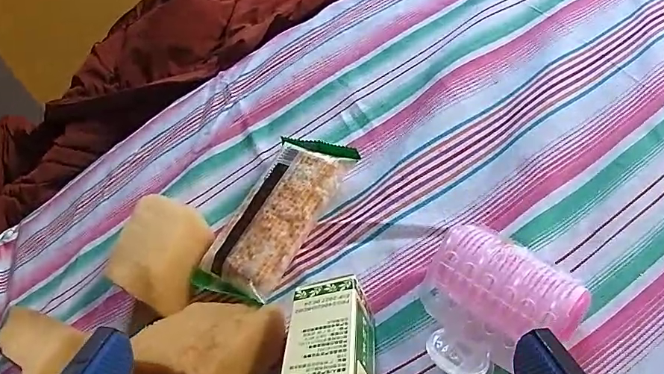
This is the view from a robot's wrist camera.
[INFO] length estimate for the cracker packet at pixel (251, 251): 104 millimeters
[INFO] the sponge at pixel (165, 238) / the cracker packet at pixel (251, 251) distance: 60 millimeters
